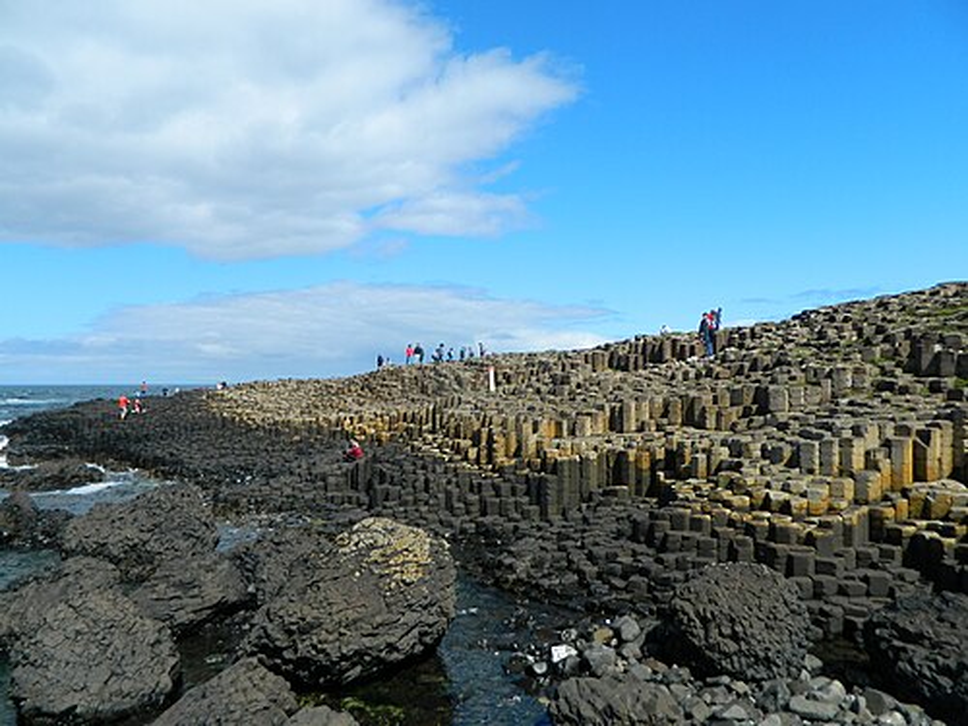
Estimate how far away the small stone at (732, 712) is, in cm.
742.6
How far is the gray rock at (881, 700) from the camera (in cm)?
765.6
